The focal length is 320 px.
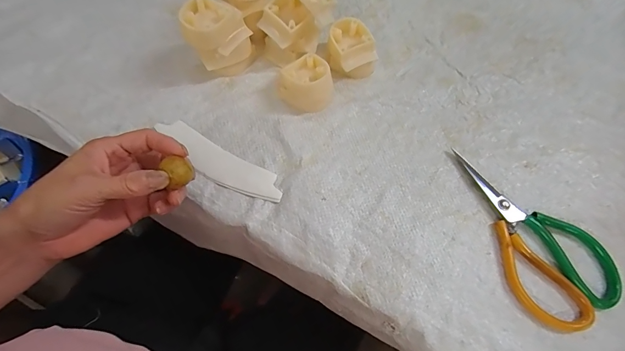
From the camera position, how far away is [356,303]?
0.996 ft

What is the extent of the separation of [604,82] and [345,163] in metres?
0.366

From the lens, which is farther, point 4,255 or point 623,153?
point 623,153

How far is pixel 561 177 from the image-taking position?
0.359 meters

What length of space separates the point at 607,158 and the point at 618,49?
0.189 meters

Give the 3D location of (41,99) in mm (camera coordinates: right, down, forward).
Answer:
(-302, -85, 361)

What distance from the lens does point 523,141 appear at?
377mm

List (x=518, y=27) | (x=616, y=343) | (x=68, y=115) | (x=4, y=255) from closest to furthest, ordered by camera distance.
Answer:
(x=4, y=255) → (x=616, y=343) → (x=68, y=115) → (x=518, y=27)

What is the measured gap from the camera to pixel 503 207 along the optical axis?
0.335m

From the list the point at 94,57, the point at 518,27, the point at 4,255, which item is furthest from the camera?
the point at 518,27

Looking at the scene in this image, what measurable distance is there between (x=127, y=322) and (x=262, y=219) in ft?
0.661

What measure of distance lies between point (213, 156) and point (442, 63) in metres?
0.307

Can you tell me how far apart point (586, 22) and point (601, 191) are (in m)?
0.272

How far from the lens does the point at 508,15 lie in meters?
0.464

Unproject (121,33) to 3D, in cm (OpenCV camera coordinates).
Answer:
(-24.6, -18.3, 41.7)

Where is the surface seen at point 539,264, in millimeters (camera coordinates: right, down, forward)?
(222, 87, 317)

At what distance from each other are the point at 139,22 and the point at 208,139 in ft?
0.685

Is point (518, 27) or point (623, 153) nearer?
point (623, 153)

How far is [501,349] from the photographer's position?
28.3 cm

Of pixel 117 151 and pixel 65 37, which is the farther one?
pixel 65 37

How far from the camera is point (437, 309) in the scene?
0.965 feet

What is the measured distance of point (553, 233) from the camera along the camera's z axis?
0.334 m

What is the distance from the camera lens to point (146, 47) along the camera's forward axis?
0.408m
